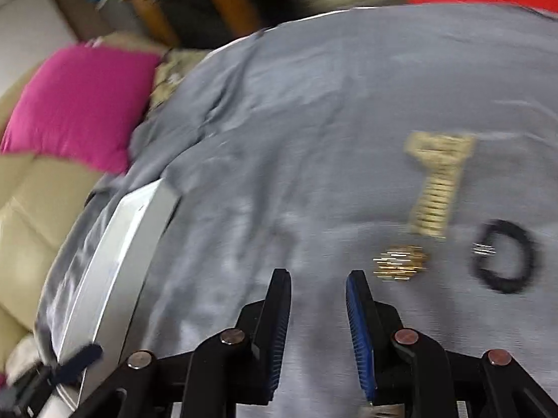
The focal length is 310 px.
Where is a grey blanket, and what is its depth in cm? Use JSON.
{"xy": [280, 143], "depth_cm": 43.1}
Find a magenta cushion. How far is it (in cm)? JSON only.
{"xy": [79, 109], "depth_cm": 51.9}
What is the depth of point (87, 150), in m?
0.520
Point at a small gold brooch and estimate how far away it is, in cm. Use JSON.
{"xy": [400, 263], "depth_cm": 22.5}
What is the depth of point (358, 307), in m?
0.095
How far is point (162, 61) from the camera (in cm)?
71.2
